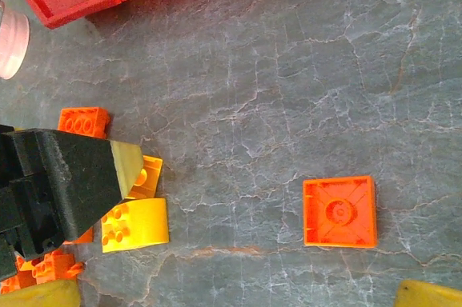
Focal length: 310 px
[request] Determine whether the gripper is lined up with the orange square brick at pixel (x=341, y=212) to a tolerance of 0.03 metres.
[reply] No.
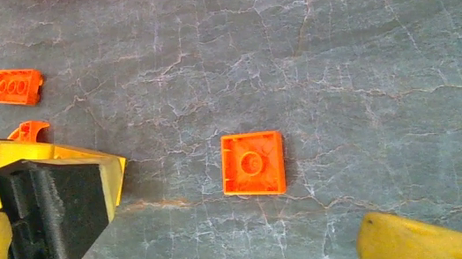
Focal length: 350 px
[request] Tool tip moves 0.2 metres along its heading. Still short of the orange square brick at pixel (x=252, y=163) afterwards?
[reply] No.
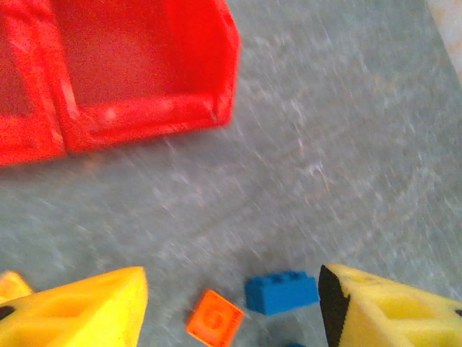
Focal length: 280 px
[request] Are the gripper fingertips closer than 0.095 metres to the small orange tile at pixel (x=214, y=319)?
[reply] No.
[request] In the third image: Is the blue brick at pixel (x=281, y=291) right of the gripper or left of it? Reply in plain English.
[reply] Measured against the claw, the blue brick at pixel (x=281, y=291) lies right.
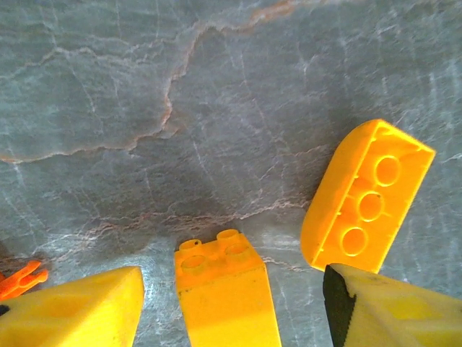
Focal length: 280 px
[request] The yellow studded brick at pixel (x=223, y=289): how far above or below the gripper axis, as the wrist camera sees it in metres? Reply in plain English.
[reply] Viewed through the wrist-mounted camera, the yellow studded brick at pixel (x=223, y=289) is displaced vertically from the gripper's boresight by 0.005 metres down.
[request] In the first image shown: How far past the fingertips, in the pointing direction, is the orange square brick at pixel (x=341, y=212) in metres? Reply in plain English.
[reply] Counting only the direction the gripper points, the orange square brick at pixel (x=341, y=212) is ahead of the jaw tips by 0.058 metres.
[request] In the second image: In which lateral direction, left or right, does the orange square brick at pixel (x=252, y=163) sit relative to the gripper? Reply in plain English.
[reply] Aligning the TCP with the orange square brick at pixel (x=252, y=163) requires a shift to the right.
